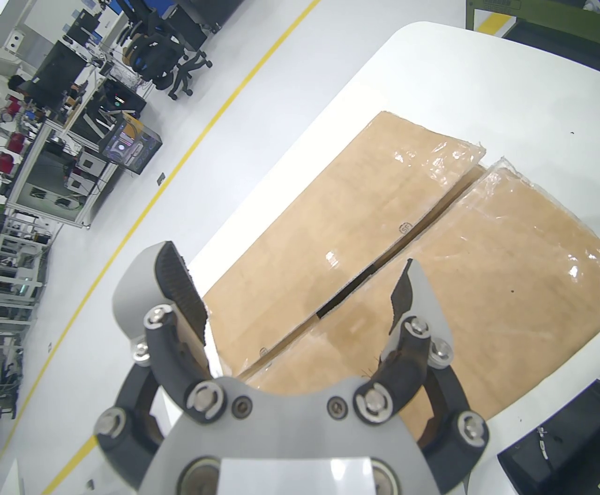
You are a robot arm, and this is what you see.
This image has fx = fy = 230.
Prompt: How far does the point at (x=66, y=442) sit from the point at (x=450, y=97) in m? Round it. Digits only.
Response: 3.5

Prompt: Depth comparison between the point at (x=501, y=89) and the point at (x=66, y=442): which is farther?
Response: point at (x=66, y=442)

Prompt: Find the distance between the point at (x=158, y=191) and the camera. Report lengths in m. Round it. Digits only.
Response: 2.1

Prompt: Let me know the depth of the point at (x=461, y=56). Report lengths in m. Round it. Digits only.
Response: 0.4

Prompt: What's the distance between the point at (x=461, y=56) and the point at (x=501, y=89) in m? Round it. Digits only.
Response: 0.1

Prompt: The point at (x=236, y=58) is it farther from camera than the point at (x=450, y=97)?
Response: yes

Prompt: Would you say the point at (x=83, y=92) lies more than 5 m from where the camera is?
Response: no

